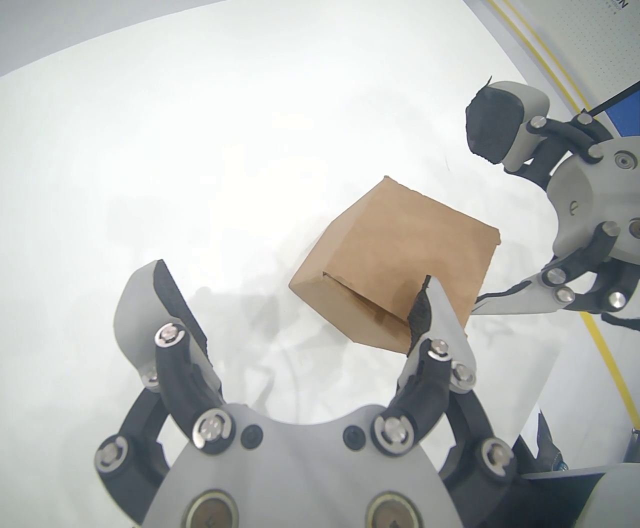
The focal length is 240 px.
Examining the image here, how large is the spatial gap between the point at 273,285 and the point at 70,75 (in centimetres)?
24.6

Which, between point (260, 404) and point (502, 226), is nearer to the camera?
point (260, 404)

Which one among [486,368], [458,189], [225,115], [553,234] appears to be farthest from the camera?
[553,234]

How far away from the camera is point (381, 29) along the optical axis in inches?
11.98

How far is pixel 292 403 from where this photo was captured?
0.190 meters

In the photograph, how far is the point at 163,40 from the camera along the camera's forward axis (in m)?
0.207

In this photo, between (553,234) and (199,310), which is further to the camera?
(553,234)

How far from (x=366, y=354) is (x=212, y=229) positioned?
0.570ft

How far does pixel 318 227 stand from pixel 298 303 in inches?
2.87

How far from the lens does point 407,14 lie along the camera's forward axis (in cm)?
33.1

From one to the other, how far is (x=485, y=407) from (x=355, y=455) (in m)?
0.297

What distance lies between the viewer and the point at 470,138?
0.567 ft

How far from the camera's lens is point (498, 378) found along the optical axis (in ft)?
0.867

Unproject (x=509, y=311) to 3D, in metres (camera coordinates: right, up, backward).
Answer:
(0.110, -0.023, -0.124)

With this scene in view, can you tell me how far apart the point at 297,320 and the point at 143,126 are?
0.206m

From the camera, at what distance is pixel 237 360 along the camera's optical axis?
0.602 feet

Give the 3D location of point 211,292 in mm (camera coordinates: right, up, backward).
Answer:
(-74, -19, -186)

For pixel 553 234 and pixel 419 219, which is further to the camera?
pixel 553 234

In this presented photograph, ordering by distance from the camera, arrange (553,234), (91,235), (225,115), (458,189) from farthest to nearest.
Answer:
1. (553,234)
2. (458,189)
3. (225,115)
4. (91,235)

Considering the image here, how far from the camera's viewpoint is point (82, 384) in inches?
5.92

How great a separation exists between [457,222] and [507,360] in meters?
0.237

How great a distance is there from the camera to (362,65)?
0.280m

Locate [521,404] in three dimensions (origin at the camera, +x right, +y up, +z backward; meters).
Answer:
(0.262, -0.165, -0.270)
